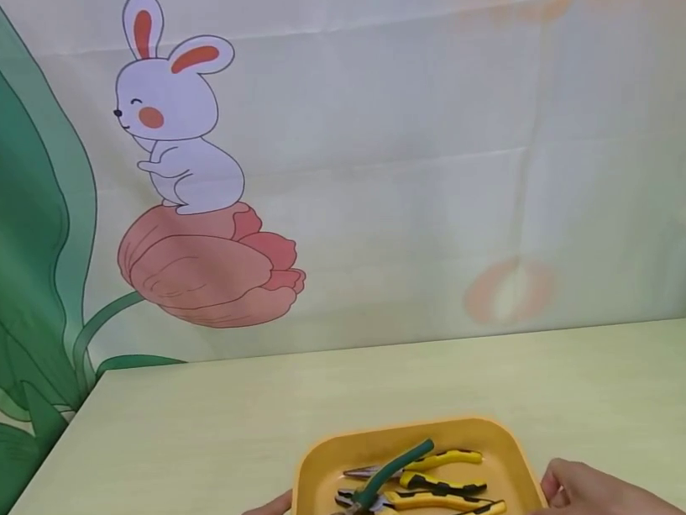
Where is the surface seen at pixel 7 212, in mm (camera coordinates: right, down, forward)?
(-392, -58, 577)

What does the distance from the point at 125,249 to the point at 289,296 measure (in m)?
0.22

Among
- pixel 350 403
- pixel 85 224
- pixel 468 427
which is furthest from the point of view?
pixel 350 403

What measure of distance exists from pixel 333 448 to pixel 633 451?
35.6cm

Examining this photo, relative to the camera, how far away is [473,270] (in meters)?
0.63

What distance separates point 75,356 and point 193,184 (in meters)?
0.39

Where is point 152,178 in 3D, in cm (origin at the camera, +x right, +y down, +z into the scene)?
(-21.4, -9.9, 53.7)

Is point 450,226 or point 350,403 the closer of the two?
point 450,226

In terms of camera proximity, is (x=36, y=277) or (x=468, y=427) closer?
(x=468, y=427)

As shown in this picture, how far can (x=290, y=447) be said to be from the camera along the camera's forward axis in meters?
0.61

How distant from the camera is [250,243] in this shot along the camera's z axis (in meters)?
0.59

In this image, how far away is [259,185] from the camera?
54.5 centimetres

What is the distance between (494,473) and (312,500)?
207 mm

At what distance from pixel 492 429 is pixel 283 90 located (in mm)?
472

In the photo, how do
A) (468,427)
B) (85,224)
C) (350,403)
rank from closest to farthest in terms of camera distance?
(468,427) → (85,224) → (350,403)

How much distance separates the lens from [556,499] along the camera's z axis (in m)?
0.40

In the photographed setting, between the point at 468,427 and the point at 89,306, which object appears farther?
the point at 89,306

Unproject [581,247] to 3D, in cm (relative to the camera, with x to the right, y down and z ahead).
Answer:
(34.5, -1.6, 62.0)

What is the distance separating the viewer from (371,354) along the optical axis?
0.77m

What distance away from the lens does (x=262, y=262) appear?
61.4 centimetres

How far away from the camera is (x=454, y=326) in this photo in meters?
0.69

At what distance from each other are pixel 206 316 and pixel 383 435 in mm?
323

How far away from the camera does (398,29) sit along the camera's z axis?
44.4 cm
